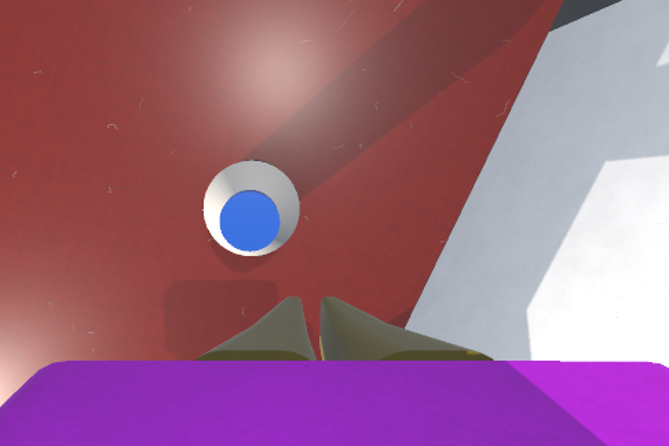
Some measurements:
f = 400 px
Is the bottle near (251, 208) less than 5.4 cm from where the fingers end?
No.

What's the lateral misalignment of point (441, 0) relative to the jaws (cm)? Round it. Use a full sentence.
The off-center distance of point (441, 0) from the gripper centerline is 13 cm to the right.

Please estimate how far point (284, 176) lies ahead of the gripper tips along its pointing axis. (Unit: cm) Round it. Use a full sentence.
Ignoring sideways offset, point (284, 176) is ahead of the fingertips along the gripper's axis by 13 cm.

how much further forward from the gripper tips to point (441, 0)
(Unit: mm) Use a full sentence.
The axial distance from the jaws to point (441, 0) is 259 mm.

